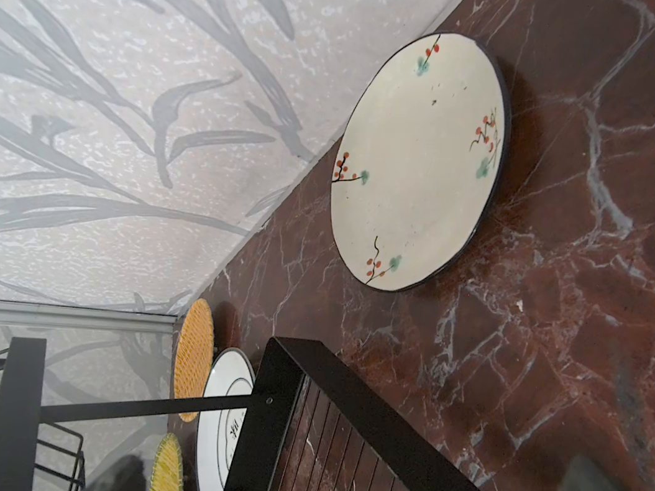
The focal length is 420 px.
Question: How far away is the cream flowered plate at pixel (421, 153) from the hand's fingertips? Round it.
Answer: 28 centimetres

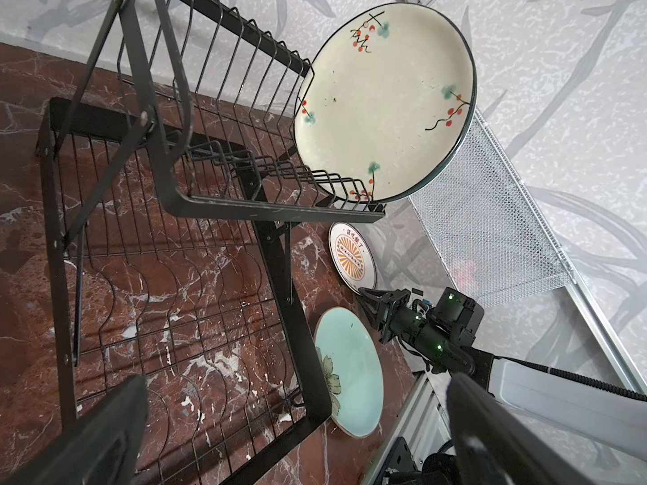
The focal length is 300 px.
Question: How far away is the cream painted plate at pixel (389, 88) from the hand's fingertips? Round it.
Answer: 31 centimetres

